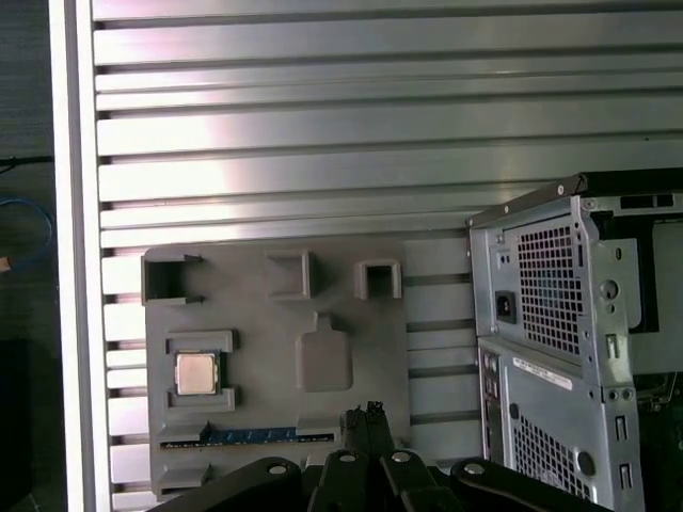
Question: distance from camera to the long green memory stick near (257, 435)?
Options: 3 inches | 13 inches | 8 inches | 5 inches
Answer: 13 inches

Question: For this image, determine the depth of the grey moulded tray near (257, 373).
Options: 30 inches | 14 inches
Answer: 14 inches

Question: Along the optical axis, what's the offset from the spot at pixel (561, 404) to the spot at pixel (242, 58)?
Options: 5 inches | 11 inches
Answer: 5 inches

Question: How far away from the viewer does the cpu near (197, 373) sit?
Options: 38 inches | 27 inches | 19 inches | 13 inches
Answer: 13 inches

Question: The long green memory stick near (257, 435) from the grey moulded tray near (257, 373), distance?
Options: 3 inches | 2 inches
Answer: 2 inches

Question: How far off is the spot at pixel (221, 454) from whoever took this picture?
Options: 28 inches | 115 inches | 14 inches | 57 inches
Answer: 14 inches

